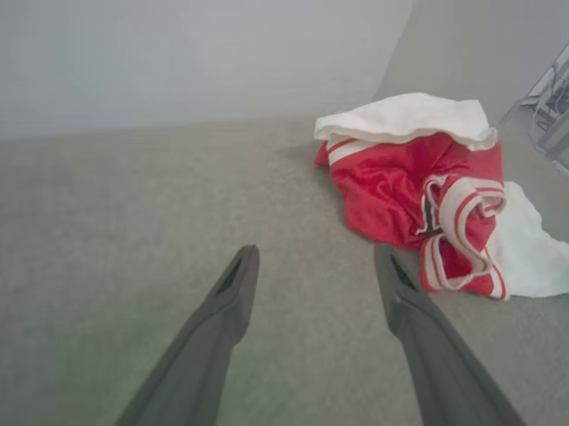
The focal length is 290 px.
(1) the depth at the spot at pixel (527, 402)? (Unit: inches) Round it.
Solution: Estimated at 6 in.
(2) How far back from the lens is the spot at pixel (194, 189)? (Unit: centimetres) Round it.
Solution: 20 cm from the camera.
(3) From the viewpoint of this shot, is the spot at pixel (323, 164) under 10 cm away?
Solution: No
